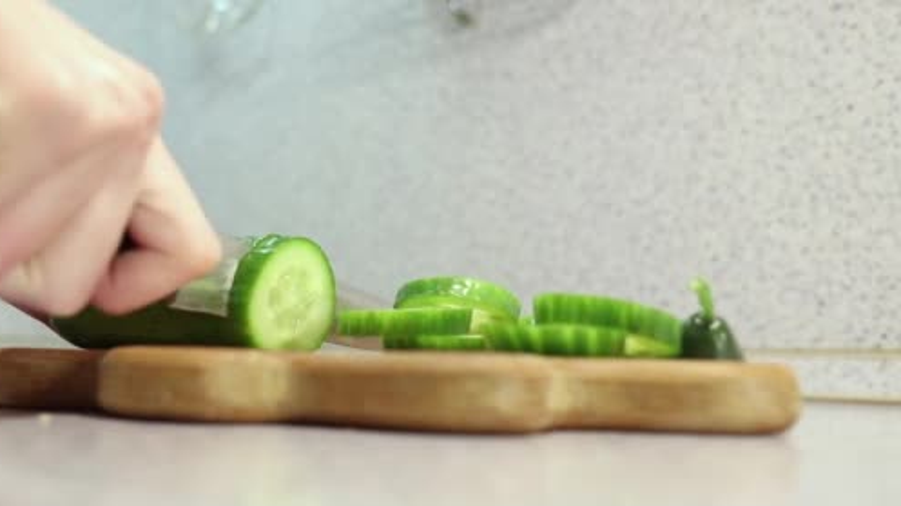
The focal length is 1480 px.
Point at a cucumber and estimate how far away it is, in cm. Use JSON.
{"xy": [254, 307], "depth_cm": 53.6}
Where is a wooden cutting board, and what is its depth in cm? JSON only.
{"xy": [368, 390], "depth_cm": 45.9}
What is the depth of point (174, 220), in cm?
44.9
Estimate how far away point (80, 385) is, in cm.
51.3
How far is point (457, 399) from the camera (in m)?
0.451
